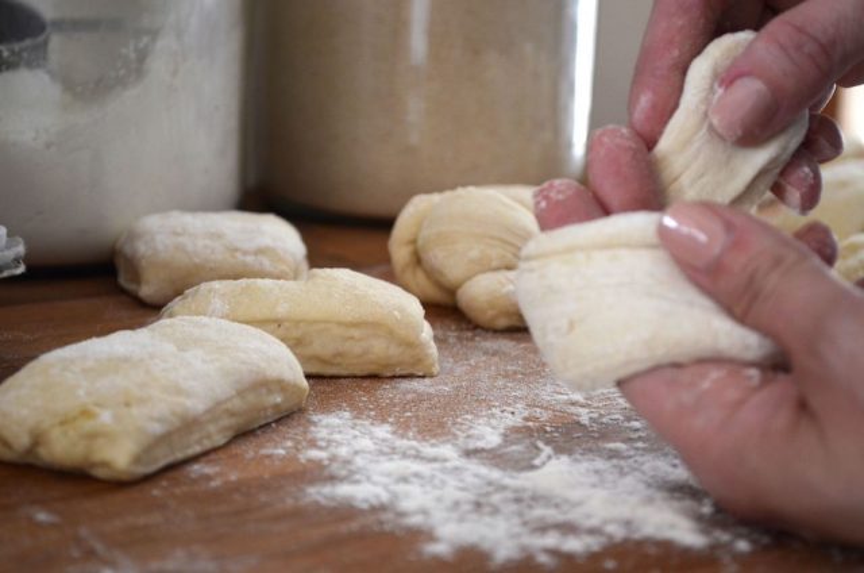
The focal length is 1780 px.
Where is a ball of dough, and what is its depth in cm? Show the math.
Position in the image: (327, 320)
Edges: (184, 293), (432, 342)
Apparent size = √((432 − 184)² + (342 − 293)²) = 253 px
Real size ≈ 9.0 cm
Depth = focal length × real size ÷ apparent size = 1780 × 9.0 ÷ 253 = 63.3 cm
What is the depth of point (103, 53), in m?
0.748
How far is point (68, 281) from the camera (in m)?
0.777
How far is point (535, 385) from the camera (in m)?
0.633
